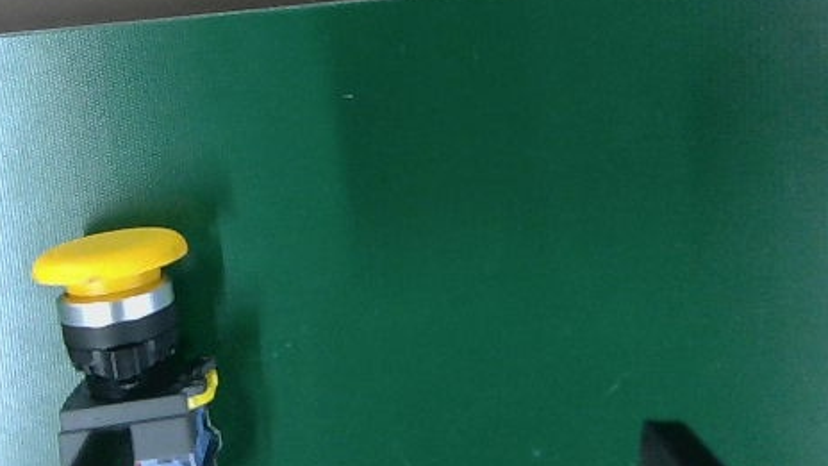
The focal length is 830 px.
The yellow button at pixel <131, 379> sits 83 mm from the gripper's fingertips.
